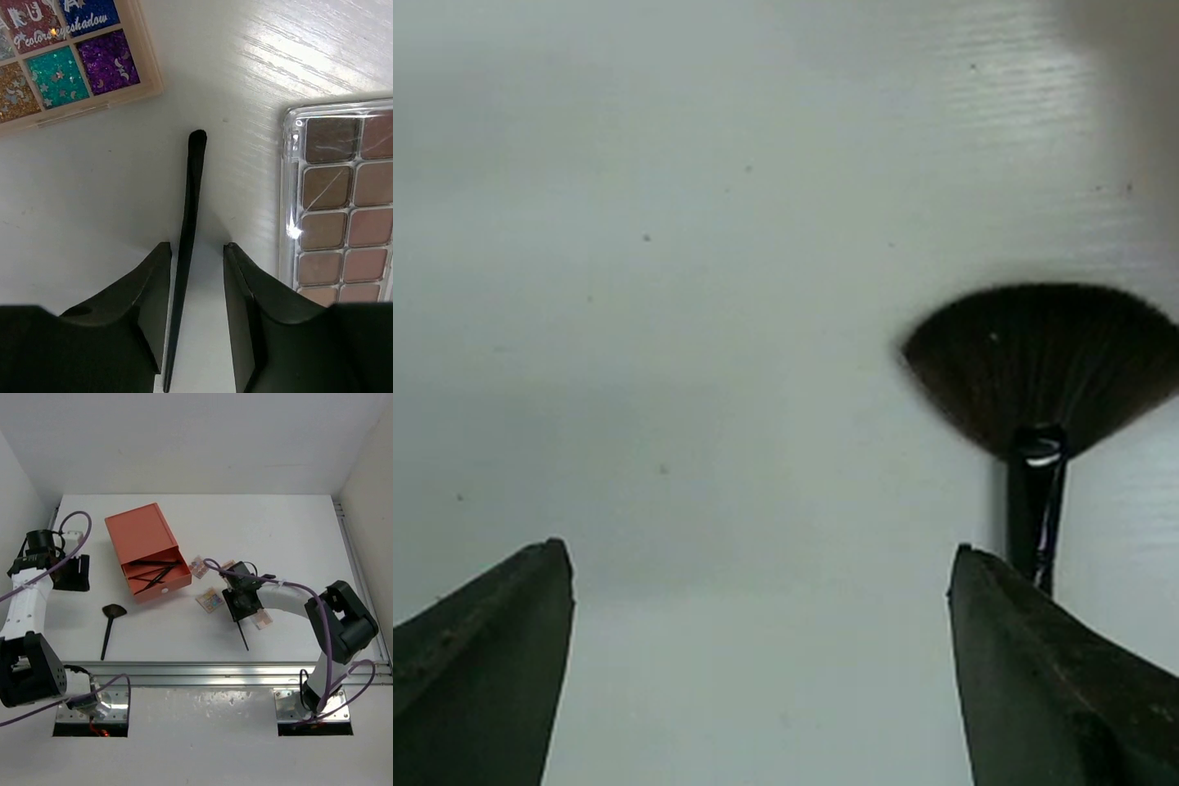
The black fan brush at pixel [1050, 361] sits 27.2 cm from the camera.
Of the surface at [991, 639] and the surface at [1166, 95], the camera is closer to the surface at [991, 639].
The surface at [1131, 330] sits 27.4 cm from the camera.
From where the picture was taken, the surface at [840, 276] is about 27.6 cm away.
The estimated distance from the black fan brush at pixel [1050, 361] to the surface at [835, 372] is 5.8 cm.
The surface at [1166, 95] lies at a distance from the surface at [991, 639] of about 19.3 cm.
